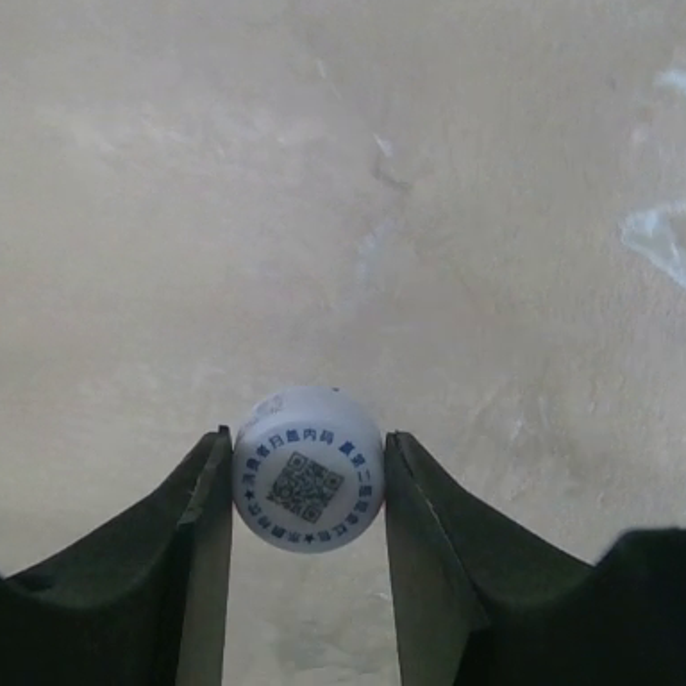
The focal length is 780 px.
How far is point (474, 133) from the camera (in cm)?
20.3
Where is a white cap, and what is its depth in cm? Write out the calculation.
Pixel: (306, 476)
Opposite edges: (308, 386), (308, 552)
Size in pixels = 552 − 386 = 166 px
Real size ≈ 3.1 cm
Depth = focal length × real size / size in pixels = 780 × 3.1 / 166 = 14.6 cm
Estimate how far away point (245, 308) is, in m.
0.23
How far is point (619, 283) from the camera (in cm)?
19.9
